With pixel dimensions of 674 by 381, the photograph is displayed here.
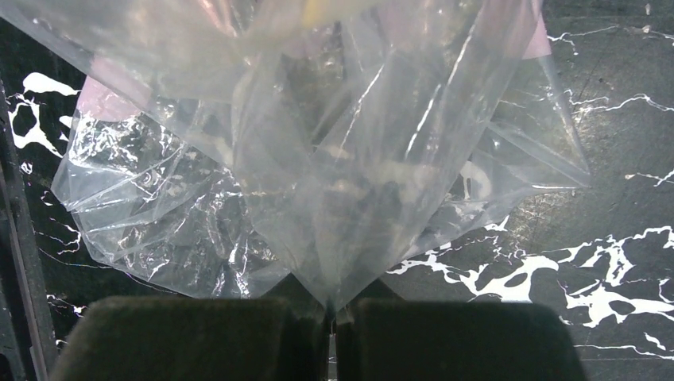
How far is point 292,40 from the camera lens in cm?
11.8

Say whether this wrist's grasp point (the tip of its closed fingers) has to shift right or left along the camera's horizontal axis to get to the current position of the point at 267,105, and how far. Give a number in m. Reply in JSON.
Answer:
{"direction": "left", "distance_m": 0.024}

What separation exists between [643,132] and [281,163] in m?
0.126

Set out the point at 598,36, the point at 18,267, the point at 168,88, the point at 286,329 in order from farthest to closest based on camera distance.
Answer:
the point at 18,267, the point at 168,88, the point at 598,36, the point at 286,329

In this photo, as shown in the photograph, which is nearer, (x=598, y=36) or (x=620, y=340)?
(x=598, y=36)

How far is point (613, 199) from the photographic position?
0.124m

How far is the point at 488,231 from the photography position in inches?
5.42

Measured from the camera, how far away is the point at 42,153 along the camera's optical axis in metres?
0.164

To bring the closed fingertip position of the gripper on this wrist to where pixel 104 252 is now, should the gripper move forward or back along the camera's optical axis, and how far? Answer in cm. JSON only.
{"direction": "forward", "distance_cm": 2.2}

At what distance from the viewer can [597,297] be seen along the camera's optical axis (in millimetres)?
140

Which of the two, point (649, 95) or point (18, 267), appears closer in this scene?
point (649, 95)

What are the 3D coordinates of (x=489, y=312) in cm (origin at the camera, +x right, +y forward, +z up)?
(1.5, 3.3, -1.1)

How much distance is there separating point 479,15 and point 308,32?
2.15 inches

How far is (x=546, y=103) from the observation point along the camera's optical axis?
0.113 meters

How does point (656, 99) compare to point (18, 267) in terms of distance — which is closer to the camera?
point (656, 99)

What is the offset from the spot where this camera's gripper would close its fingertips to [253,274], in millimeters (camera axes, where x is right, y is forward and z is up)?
(-38, 12, -19)

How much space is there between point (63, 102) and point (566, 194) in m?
0.212

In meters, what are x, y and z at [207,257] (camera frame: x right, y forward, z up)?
(-0.062, 0.163, -0.030)

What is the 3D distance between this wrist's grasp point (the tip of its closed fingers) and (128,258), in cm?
10.5

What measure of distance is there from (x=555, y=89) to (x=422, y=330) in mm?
113

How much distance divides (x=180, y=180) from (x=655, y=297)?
0.200m

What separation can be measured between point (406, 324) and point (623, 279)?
0.150 m

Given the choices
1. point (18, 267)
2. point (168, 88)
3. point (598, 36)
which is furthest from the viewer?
point (18, 267)

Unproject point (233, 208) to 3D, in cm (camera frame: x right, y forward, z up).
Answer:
(-4.5, 14.8, -0.6)

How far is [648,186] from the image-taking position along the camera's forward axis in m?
0.120

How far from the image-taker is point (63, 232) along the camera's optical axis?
182mm

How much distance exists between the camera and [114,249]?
0.552 feet
